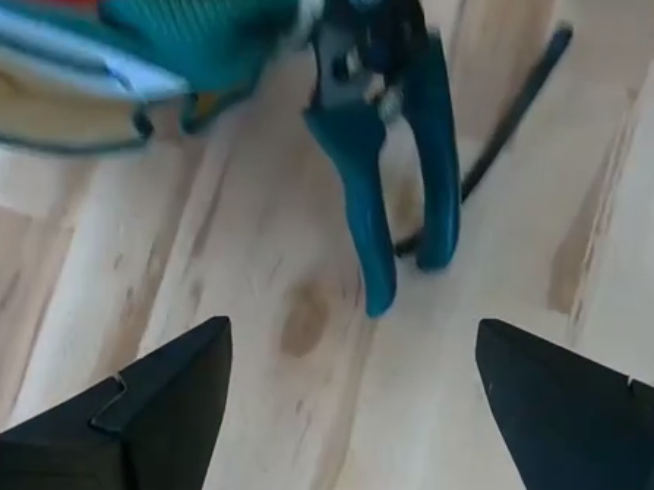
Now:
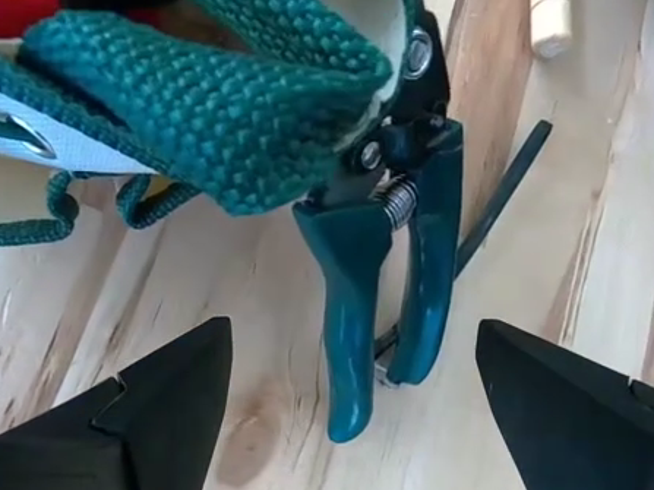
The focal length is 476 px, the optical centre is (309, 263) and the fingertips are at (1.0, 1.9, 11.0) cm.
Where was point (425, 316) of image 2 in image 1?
[438, 211]
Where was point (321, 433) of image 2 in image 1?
[362, 313]
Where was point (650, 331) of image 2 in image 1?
out of view
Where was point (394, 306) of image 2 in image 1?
[423, 206]
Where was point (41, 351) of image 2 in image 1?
[146, 254]
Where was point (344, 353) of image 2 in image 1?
[367, 243]
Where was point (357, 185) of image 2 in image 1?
[351, 90]
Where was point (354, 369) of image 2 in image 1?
[377, 258]
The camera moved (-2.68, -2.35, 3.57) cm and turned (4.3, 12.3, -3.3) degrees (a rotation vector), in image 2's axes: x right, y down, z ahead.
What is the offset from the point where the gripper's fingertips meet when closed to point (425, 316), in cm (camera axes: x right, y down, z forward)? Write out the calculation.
In image 1: (438, 211)
Lens distortion: small
With the camera's turn undone = (438, 211) rotated by (-4.3, -12.3, 3.3) degrees = (334, 253)
Disparity in x = 334 - 425 = -91 px
Pixels from centre = 334 - 309 = 25 px
Depth = (focal length * move right - pixels from centre * move ahead) / disparity = (476 * (-2.68) - 25 * 3.57) / (-91) = (-1275.68 - 89.25) / (-91) = -1364.93 / (-91) = 15.0 cm
Right of the camera = (x - centre x) * depth / focal length = (425 - 309) * 15.0 / 476 = 3.7 cm
Down from the camera = (y - centre y) * depth / focal length = (316 - 263) * 15.0 / 476 = 1.7 cm
Offset = (right, down, depth) - fingertips = (3.7, 1.7, 15.0) - (1.0, 1.9, 11.0) = (2.7, -0.2, 4.0) cm
If I closed now, would that point be between the fingertips? no
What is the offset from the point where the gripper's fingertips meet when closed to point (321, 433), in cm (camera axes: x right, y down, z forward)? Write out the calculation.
In image 1: (362, 313)
Lens distortion: small
With the camera's turn undone = (362, 313) rotated by (-4.3, -12.3, 3.3) degrees = (255, 350)
Disparity in y = 350 - 433 = -83 px
Pixels from centre = 350 - 263 = 87 px
Depth = (focal length * move down - pixels from centre * move ahead) / disparity = (476 * (-2.35) - 87 * 3.57) / (-83) = (-1118.6 - 310.59) / (-83) = -1429.19 / (-83) = 17.2 cm
Right of the camera = (x - centre x) * depth / focal length = (321 - 309) * 17.2 / 476 = 0.4 cm
Down from the camera = (y - centre y) * depth / focal length = (433 - 263) * 17.2 / 476 = 6.1 cm
Offset = (right, down, depth) - fingertips = (0.4, 6.1, 17.2) - (1.0, 1.9, 11.0) = (-0.6, 4.2, 6.2) cm
If I closed now, would that point be between the fingertips? no
